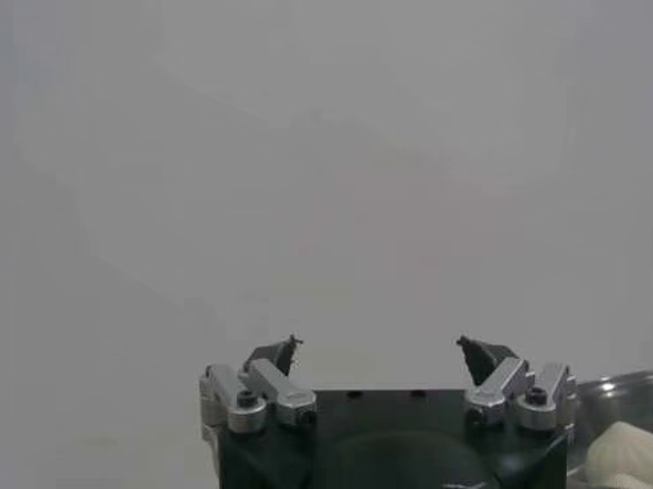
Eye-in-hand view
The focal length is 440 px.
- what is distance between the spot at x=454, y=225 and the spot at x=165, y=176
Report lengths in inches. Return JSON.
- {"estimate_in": 16.2}
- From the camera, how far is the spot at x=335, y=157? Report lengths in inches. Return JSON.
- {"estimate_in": 24.5}
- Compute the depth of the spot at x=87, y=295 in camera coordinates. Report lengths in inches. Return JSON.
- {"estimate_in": 23.9}
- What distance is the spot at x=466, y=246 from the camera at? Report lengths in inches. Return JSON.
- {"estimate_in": 24.8}
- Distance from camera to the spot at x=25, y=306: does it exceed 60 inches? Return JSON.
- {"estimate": false}
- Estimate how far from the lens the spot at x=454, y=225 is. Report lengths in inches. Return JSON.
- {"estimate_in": 24.9}
